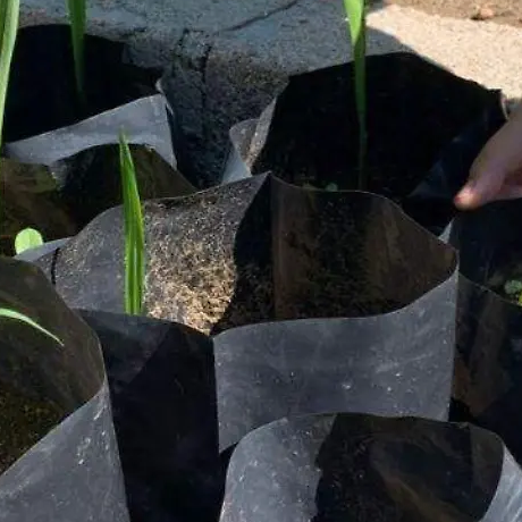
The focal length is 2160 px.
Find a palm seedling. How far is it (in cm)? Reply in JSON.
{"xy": [132, 234], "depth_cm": 82.6}
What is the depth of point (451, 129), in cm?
99.1
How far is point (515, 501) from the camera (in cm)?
76.3
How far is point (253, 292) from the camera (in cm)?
93.5
